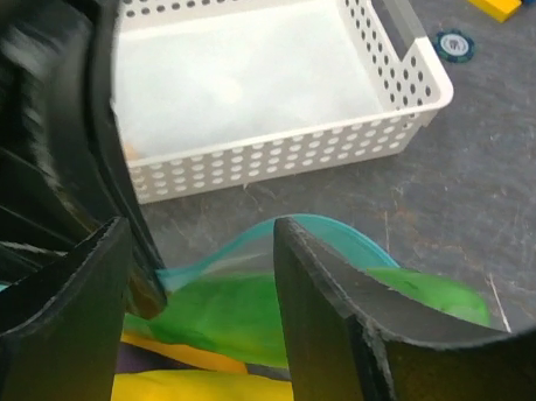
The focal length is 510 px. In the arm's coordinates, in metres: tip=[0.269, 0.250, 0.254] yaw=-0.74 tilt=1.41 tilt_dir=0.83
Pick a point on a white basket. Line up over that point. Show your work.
White basket: at (271, 91)
Going straight down, the gripper lands at: (208, 360)
Gap right in the picture: about 0.059 m
Gap up in the picture: about 0.233 m
Picture right, in the arm's axes = (cos(yaw), sin(yaw)) = (cos(-0.74), sin(-0.74)) = (0.738, -0.674)
Picture up, in the arm's axes = (-sin(yaw), cos(yaw)) = (0.674, 0.738)
Move = gap right * picture right + gap up * picture up = 0.059 * (0.738, -0.674) + 0.233 * (0.674, 0.738) = (0.201, 0.132) m
Target = tip + move = (0.269, 0.250) + (0.201, 0.132) = (0.470, 0.382) m
Length of the move = sqrt(0.201^2 + 0.132^2) = 0.240 m
Already lined up (within 0.02 m)? 0.240 >= 0.02, so no
